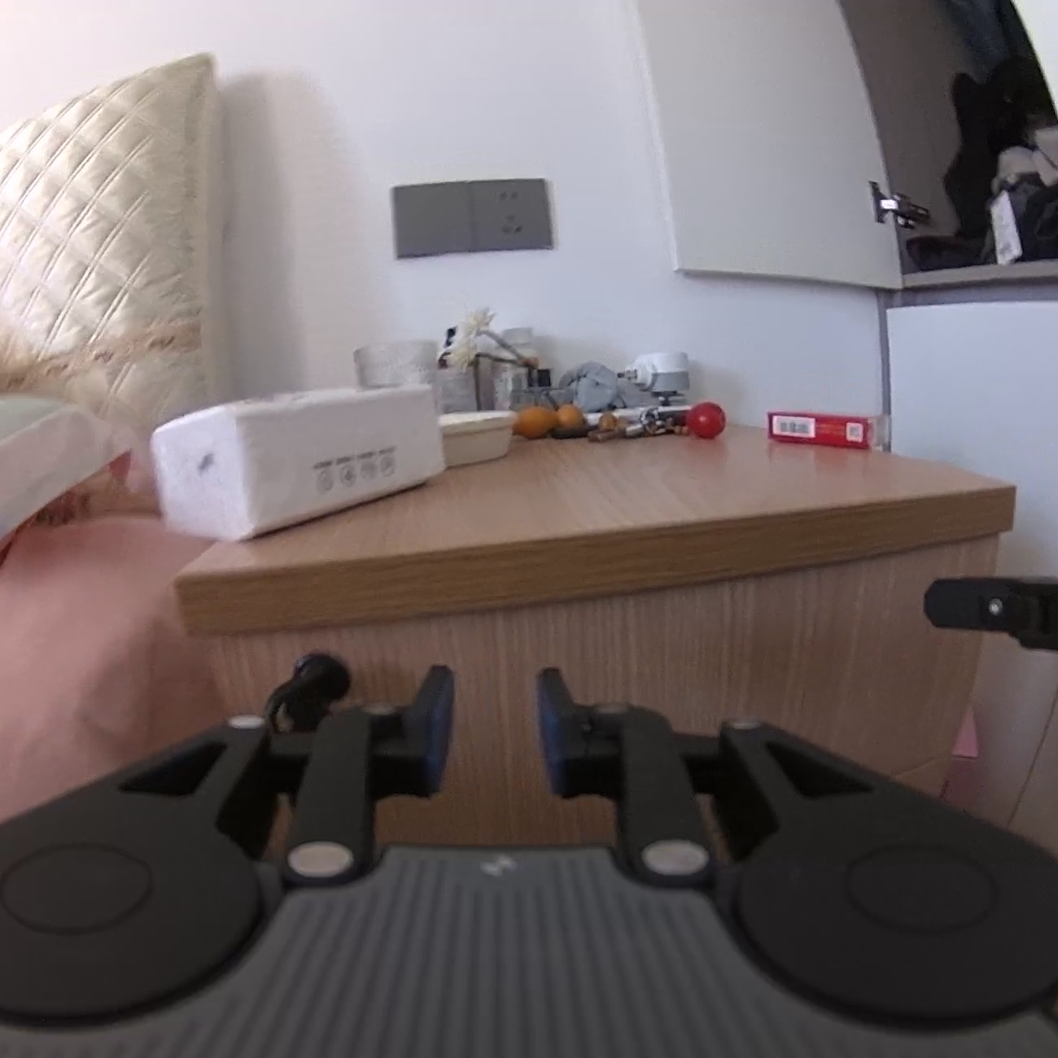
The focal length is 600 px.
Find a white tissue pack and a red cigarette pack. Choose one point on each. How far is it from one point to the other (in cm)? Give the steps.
White tissue pack: pixel (247, 468), depth ≈ 23.3 cm
Red cigarette pack: pixel (803, 427), depth ≈ 39.5 cm
Offset in the image plane ≈ 32.9 cm
Depth offset = 39.5 - 23.3 = 16.2 cm
Total distance = √(offset in the image plane² + depth offset²) = √(32.9² + 16.2²) = 36.7 cm
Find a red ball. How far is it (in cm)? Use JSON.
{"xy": [704, 420], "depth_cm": 44.8}
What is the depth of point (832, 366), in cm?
68.7
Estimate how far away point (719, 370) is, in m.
0.671
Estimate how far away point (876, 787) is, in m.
0.067
